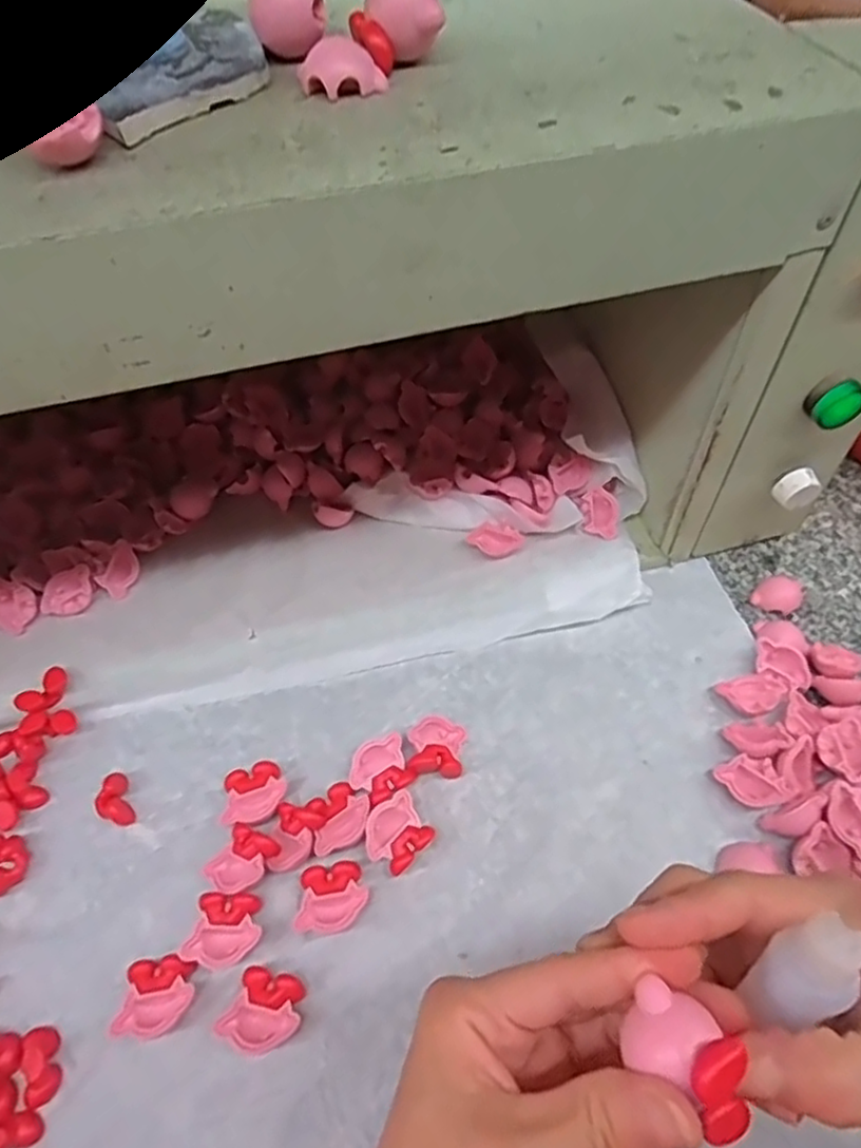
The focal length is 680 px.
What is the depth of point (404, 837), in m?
0.365
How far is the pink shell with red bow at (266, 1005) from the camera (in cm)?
32.7
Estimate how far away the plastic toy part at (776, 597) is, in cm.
46.0
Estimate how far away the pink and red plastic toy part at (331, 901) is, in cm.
35.5
